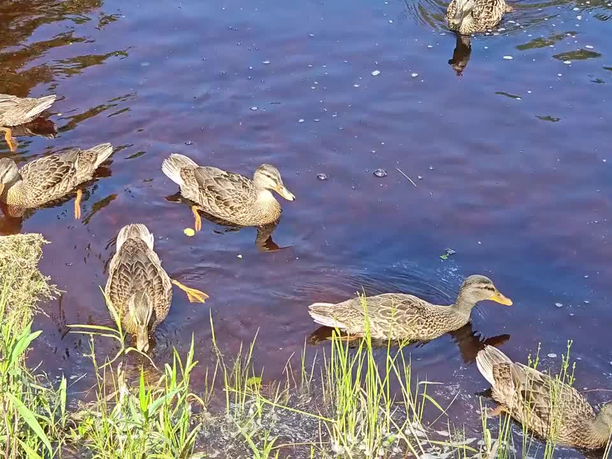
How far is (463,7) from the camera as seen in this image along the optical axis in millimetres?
12218

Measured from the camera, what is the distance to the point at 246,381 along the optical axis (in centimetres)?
620

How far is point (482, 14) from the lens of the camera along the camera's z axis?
12251mm

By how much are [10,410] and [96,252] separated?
11.1 feet

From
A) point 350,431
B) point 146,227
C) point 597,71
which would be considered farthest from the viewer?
point 597,71

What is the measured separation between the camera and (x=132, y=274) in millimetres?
7510

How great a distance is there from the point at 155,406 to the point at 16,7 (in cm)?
989

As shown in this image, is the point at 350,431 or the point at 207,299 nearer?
the point at 350,431

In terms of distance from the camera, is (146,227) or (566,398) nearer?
(566,398)

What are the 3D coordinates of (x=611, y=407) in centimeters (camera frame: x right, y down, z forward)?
(234, 136, 636)

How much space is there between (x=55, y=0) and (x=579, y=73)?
8018 millimetres

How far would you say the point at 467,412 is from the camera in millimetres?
6672

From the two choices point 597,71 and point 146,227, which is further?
point 597,71

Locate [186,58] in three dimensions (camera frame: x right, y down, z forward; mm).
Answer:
(-1671, -2392, 11568)

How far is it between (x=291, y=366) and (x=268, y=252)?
1.77m

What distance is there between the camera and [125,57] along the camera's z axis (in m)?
11.6

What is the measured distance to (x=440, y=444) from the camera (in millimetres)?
6194

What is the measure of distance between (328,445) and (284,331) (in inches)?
65.6

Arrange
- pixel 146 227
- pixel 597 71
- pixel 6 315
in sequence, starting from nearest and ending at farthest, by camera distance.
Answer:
1. pixel 6 315
2. pixel 146 227
3. pixel 597 71

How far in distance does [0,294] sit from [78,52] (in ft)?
18.8

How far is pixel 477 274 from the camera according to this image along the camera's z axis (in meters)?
8.08

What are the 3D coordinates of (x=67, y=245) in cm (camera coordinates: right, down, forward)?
(-243, 17, 840)

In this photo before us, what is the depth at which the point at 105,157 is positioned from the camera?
953 cm
